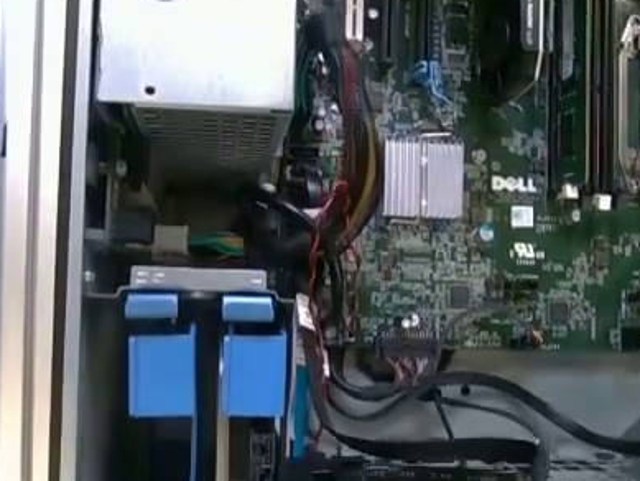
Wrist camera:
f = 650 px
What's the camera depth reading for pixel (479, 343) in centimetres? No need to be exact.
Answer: 37
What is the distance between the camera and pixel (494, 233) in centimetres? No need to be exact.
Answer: 38
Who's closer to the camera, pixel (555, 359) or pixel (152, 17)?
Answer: pixel (152, 17)
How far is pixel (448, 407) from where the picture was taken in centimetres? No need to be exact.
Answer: 37
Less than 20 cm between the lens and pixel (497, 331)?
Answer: No
